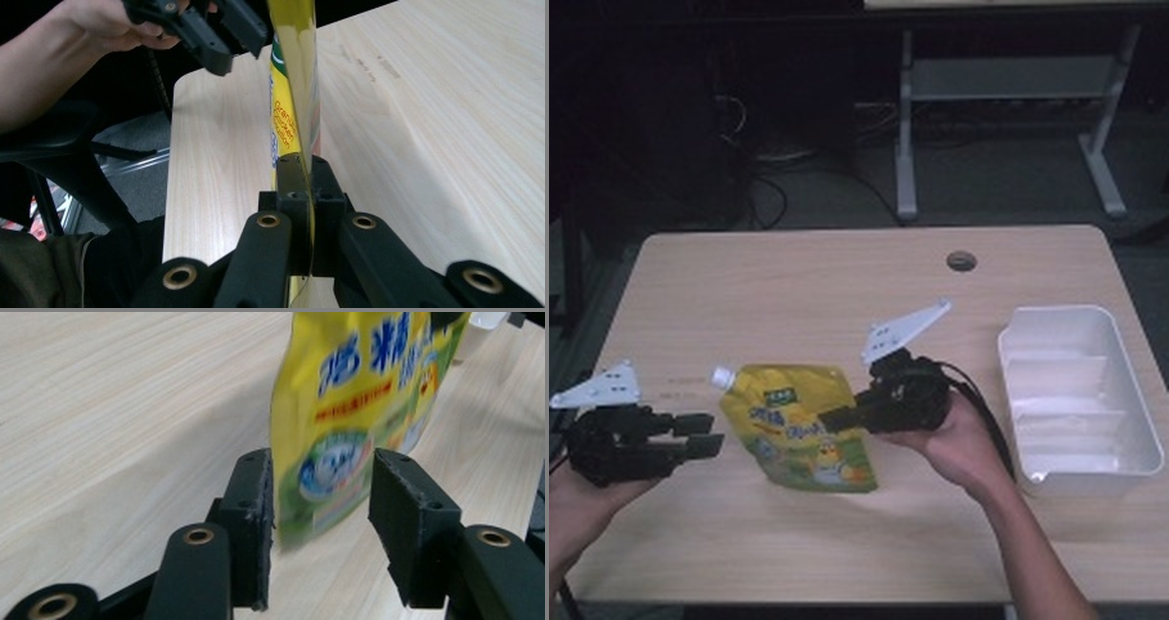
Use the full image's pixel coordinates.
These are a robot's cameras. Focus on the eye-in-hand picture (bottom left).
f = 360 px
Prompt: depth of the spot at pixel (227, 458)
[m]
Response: 0.265

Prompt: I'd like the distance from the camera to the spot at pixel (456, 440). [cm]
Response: 32.0

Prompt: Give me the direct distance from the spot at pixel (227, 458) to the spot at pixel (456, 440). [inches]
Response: 8.3

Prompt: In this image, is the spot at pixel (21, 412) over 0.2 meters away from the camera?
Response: Yes

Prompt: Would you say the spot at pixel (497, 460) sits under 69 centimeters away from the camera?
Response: Yes

